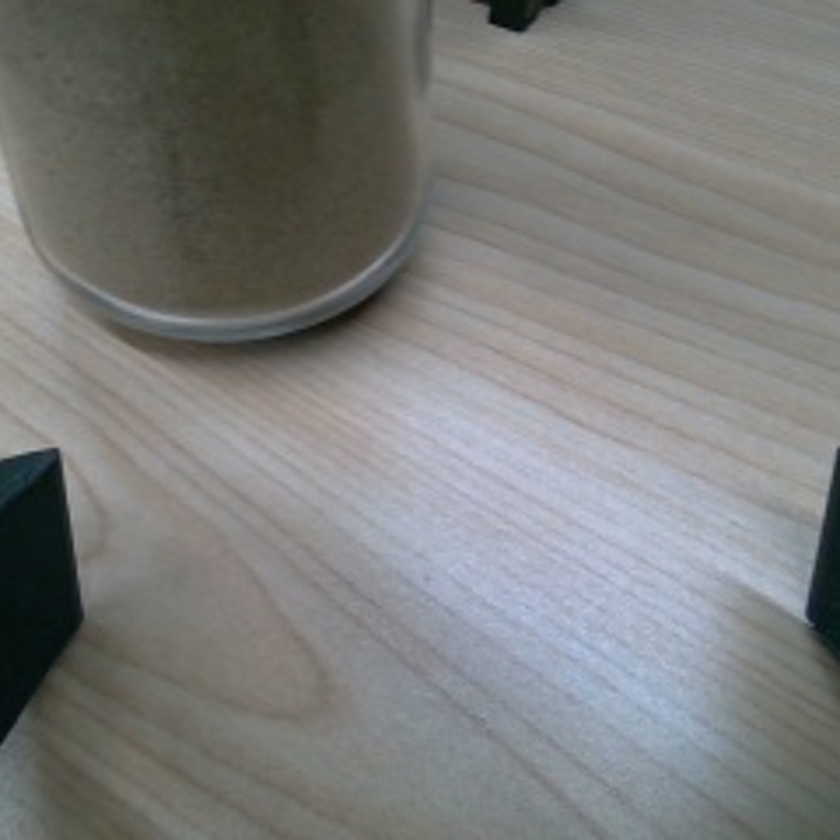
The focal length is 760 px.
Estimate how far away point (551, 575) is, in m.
0.120
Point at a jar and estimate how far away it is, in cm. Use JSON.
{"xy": [208, 159], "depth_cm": 11.1}
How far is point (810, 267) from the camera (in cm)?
16.1
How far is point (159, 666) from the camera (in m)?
0.111
